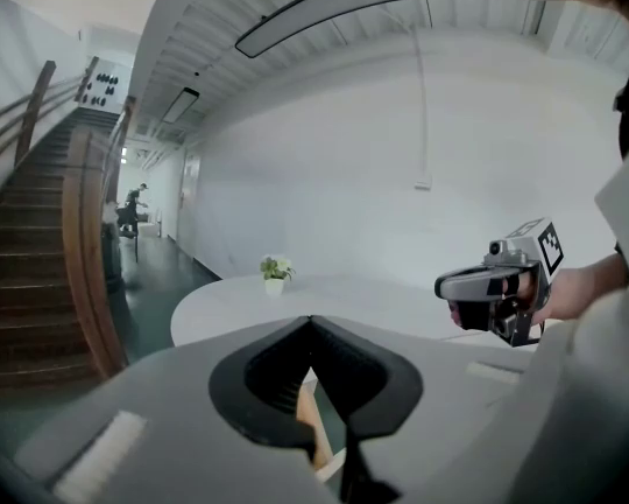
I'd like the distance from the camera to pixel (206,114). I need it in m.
2.23 meters.

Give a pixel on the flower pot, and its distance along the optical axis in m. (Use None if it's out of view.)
(275,271), 0.61 meters

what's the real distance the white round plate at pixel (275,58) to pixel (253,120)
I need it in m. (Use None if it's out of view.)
None

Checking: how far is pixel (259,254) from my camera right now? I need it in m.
1.67 meters.

